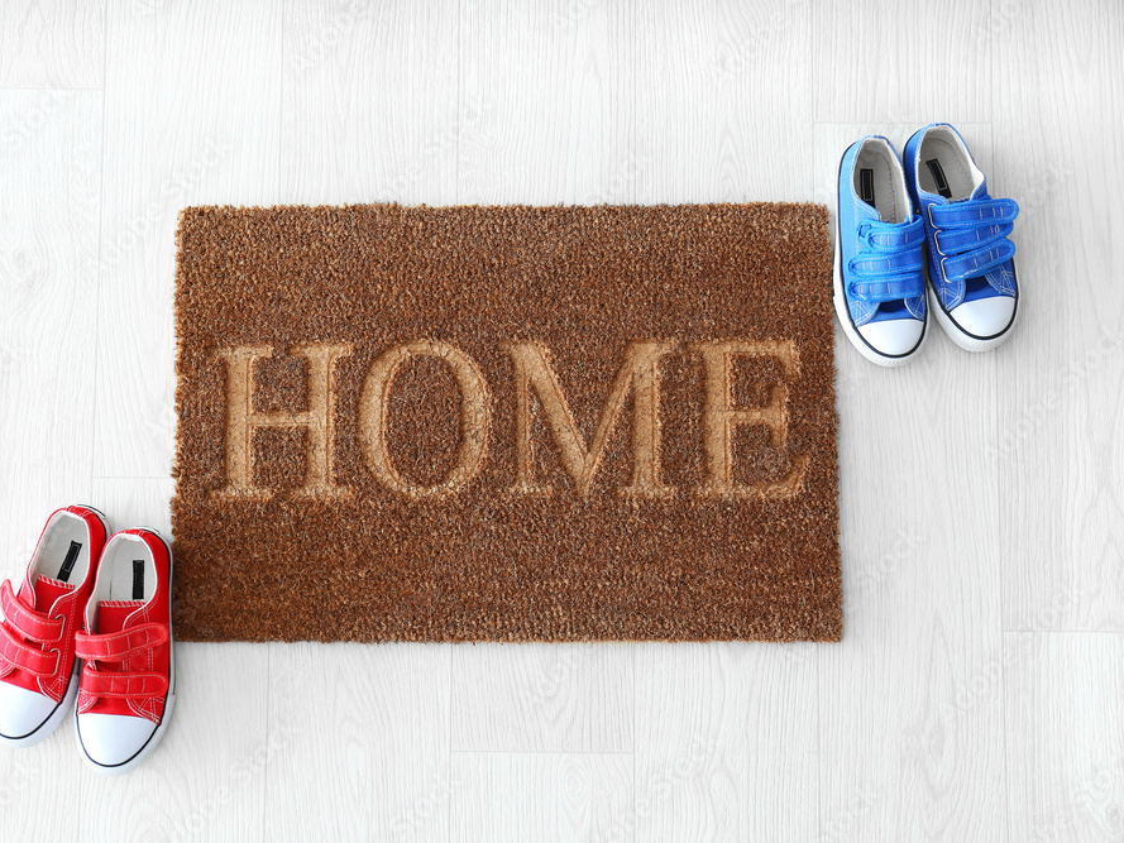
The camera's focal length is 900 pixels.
The red sneaker near 43,630 has a depth from the camera of 31.2 inches.
The blue sneaker near 878,257 has a depth from the camera of 32.1 inches.
The camera sees the pair of blue sneakers near 921,247 at a depth of 32.5 inches.
From the viewpoint of this photo, the pair of red sneakers near 89,632 is 31.0 inches away.
The pair of red sneakers near 89,632 lies at a distance from the brown coir door mat near 506,422 of about 16.2 inches.
As the crow flies, the blue sneaker near 878,257 to the red sneaker near 43,630 is 32.1 inches.
